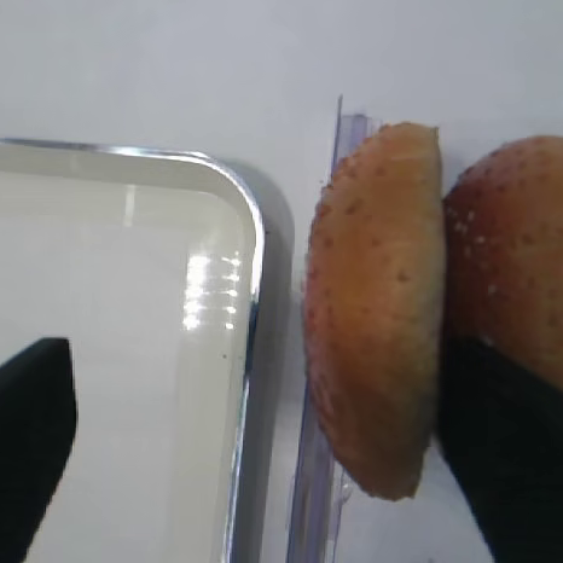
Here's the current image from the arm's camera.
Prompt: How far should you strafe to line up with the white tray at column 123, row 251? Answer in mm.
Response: Roughly 51 mm to the left.

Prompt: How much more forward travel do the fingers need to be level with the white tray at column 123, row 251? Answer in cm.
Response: About 10.5 cm.

